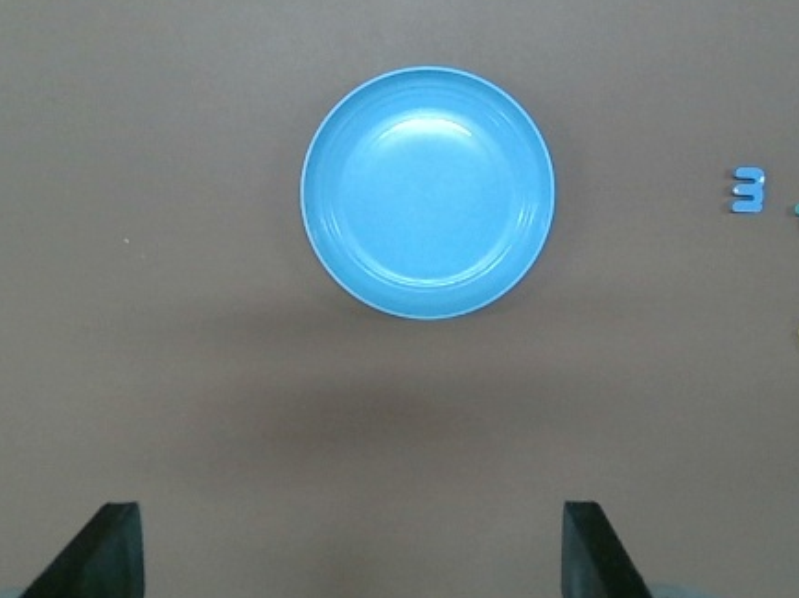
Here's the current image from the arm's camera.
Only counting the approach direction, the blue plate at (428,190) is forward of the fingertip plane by 41.6 cm.
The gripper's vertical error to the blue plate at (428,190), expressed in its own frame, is 7.3 cm up.
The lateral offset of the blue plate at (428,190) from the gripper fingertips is 3.2 cm right.
